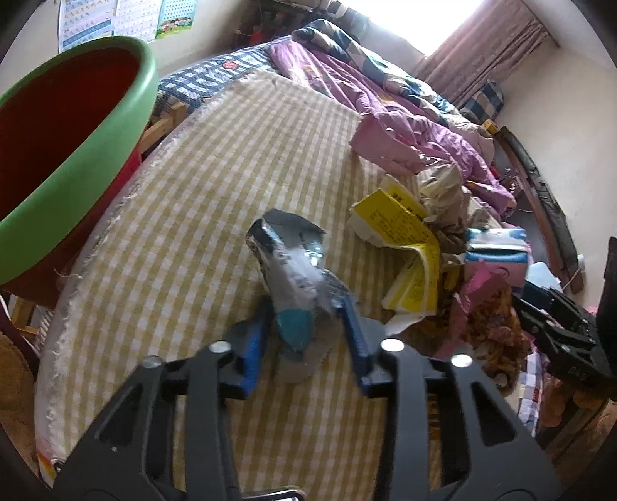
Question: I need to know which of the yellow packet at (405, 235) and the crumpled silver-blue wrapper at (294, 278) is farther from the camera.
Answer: yellow packet

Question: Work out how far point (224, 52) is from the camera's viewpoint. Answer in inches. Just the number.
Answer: 70.2

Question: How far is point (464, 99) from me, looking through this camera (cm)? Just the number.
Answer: 187.1

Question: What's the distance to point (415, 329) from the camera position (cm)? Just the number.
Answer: 16.0

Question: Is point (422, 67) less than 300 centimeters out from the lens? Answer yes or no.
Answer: yes

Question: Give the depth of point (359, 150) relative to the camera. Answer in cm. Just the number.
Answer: 21.6

